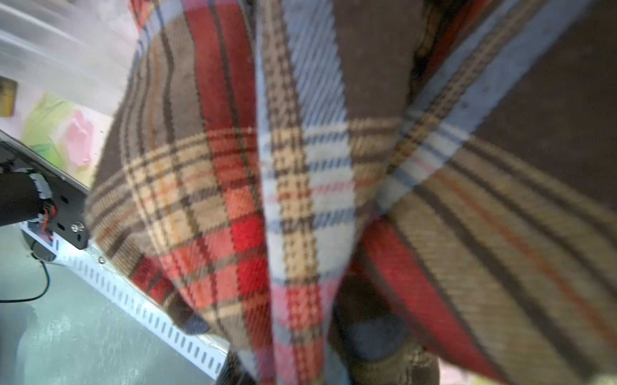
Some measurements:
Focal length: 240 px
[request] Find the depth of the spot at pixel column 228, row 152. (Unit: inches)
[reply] Around 2 in.
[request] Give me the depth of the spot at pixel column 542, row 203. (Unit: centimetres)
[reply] It's 4 cm away.
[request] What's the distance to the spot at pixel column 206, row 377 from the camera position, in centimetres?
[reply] 31 cm from the camera.
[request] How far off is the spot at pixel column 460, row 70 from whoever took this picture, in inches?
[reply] Depth: 2 in.
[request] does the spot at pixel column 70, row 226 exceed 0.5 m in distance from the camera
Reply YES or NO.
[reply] NO.
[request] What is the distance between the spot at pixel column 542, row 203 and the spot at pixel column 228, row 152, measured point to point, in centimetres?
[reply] Just about 6 cm.
